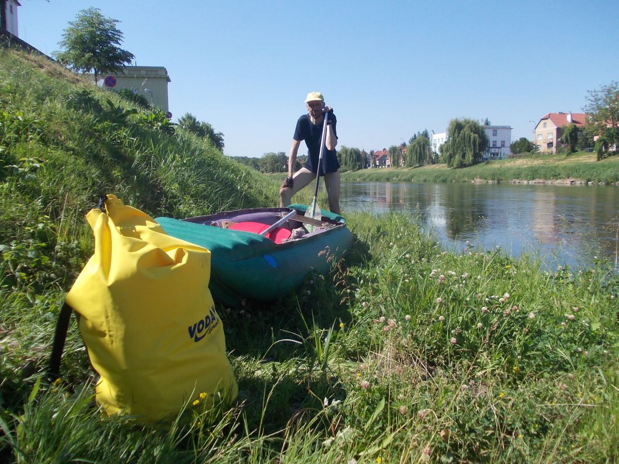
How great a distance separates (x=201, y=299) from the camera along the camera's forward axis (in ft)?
6.54

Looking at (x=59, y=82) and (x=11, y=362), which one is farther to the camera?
(x=59, y=82)

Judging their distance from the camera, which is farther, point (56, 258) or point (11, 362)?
point (56, 258)

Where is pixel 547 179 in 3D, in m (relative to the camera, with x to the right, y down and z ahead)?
(18.92, -4.21, 35.38)

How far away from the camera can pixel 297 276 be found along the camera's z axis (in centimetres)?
357

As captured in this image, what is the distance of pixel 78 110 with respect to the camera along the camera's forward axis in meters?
6.24

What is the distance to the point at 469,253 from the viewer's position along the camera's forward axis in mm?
5395

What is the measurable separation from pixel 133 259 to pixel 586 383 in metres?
2.24

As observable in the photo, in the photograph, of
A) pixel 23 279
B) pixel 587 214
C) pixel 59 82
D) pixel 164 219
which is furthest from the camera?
pixel 587 214

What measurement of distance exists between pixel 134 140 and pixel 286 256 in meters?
3.99

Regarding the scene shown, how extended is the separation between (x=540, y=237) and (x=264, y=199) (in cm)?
534

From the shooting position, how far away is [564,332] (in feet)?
8.92

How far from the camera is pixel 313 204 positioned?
5.57 m

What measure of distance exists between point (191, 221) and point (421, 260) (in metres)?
2.89

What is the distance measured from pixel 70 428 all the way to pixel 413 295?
91.1 inches

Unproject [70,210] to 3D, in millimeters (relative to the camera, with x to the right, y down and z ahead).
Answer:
(-2021, -181, 3764)

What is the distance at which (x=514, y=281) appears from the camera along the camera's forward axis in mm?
4363

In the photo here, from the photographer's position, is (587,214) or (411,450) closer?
(411,450)

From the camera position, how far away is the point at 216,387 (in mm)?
1987

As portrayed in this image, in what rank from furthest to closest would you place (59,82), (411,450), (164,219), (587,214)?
(587,214)
(59,82)
(164,219)
(411,450)

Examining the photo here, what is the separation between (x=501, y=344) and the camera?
2.68m

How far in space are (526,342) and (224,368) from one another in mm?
1832

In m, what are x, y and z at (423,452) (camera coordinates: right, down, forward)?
(0.45, 0.88, 1.76)
